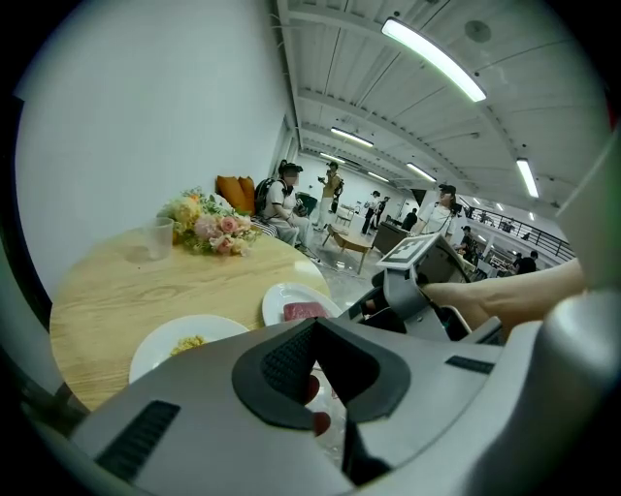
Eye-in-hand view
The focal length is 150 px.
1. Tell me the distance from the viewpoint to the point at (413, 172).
~155.8 inches
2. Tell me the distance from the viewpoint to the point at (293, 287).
~10.9 inches
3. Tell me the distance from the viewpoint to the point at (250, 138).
~64.0 inches
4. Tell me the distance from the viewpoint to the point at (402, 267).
~5.1 inches
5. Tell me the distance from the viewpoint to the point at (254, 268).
~12.4 inches
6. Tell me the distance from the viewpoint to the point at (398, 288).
~4.6 inches
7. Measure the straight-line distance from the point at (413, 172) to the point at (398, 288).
~219.3 inches
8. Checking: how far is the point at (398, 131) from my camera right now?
~96.1 inches
